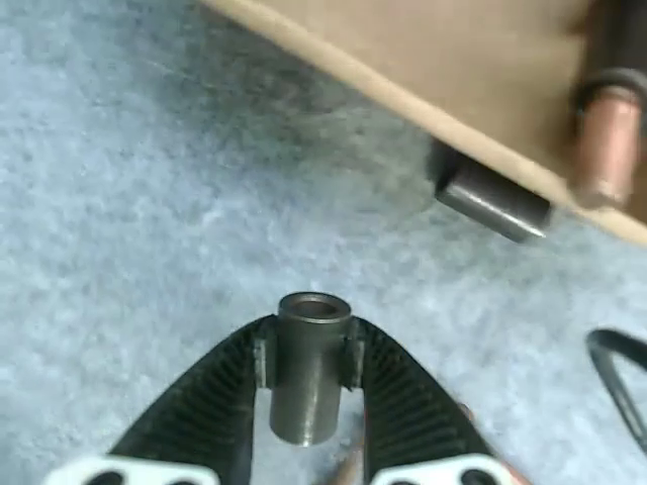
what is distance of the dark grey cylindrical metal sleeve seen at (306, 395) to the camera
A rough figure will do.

11 centimetres

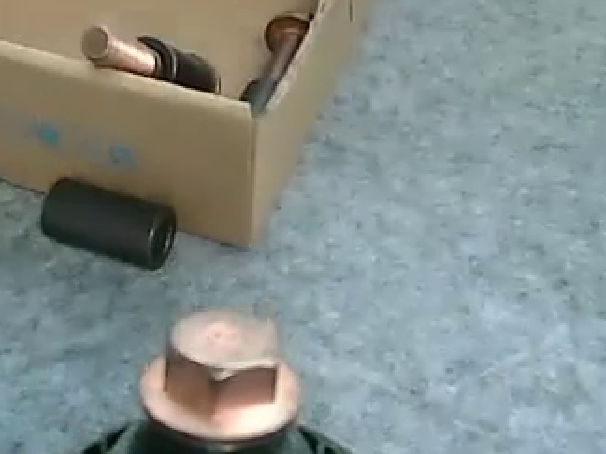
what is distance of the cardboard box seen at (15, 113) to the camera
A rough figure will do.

23 centimetres

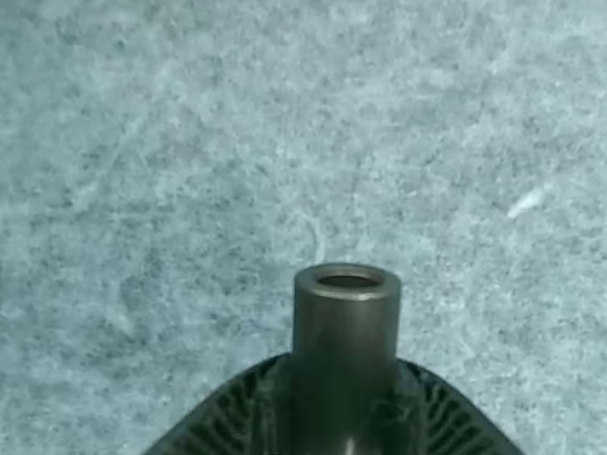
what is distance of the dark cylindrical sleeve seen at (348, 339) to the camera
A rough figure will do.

10 centimetres

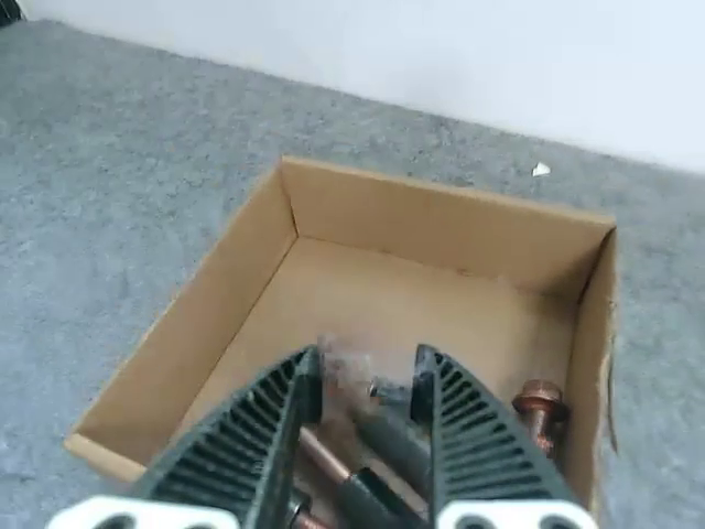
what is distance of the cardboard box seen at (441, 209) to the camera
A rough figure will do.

22 centimetres

